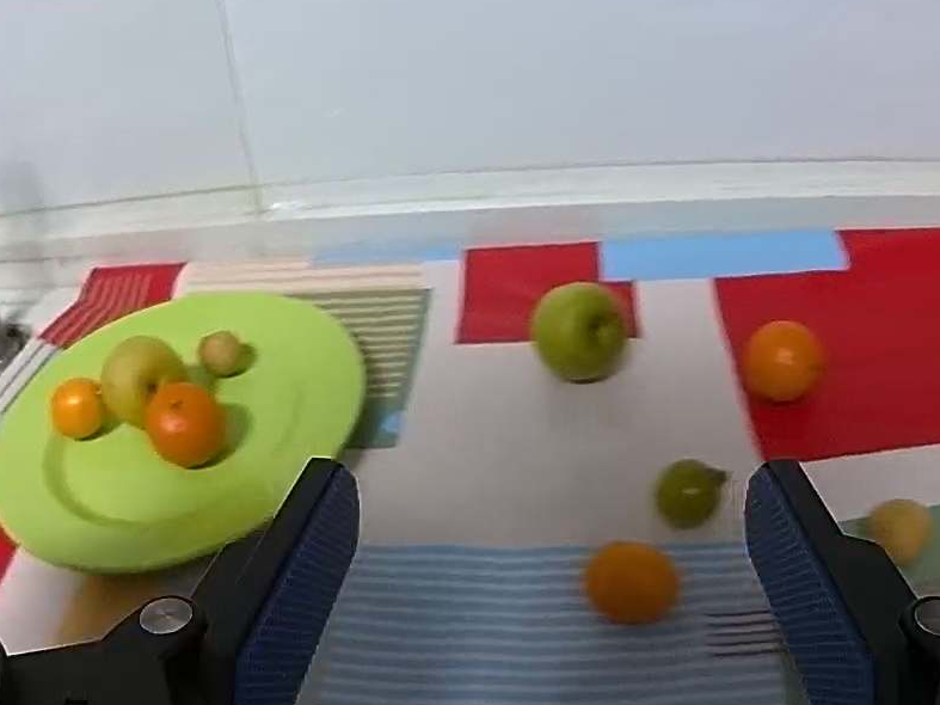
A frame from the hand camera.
Operator: For a person standing opposite the camera and facing it, which side of the larger orange at (782, 356) is the green apple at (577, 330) on from their point of view, left or right?
Robot: right
Operator: Starting at the green apple in the picture, which horizontal direction leads toward the larger orange at (782, 356), left or right?
Robot: right
